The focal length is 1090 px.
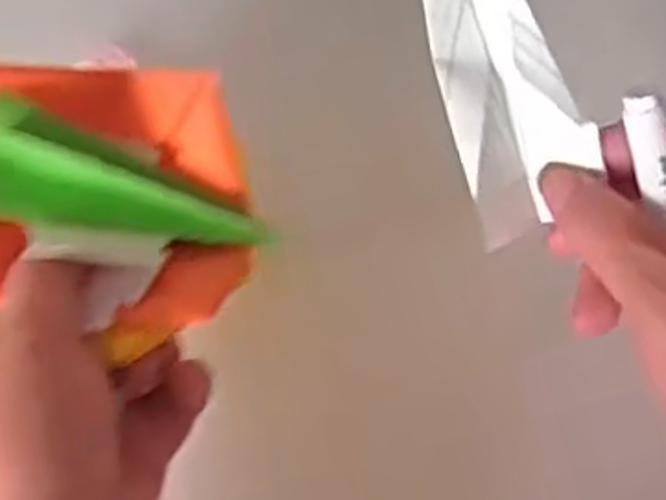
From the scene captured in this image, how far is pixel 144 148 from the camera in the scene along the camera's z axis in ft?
1.124

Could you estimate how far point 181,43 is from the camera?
444mm

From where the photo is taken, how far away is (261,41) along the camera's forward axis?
0.444 metres

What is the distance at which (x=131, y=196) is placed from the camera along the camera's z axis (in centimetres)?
33.7

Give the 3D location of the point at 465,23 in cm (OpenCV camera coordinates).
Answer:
(4.1, -6.9, 33.1)

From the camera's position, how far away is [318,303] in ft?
1.419

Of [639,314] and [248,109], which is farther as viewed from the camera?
[248,109]

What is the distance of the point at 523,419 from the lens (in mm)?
424

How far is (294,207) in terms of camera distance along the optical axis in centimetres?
43.5

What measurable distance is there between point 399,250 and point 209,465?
0.362 ft

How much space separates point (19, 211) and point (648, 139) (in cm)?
18.5

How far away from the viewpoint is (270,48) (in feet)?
1.453

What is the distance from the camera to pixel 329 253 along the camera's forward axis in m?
0.435

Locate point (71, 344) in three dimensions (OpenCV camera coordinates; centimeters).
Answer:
(-7.3, 2.6, 30.7)

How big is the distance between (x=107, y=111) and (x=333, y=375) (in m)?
0.143

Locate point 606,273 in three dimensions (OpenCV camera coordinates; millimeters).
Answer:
(77, 7, 309)

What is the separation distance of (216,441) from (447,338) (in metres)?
0.097

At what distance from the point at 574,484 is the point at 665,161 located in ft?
0.521

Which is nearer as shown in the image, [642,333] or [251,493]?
[642,333]

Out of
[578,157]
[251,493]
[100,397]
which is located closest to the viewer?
[100,397]

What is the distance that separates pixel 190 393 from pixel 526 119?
0.135 meters

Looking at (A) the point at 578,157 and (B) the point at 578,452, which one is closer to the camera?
(A) the point at 578,157

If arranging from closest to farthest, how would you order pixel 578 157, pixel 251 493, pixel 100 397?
1. pixel 100 397
2. pixel 578 157
3. pixel 251 493
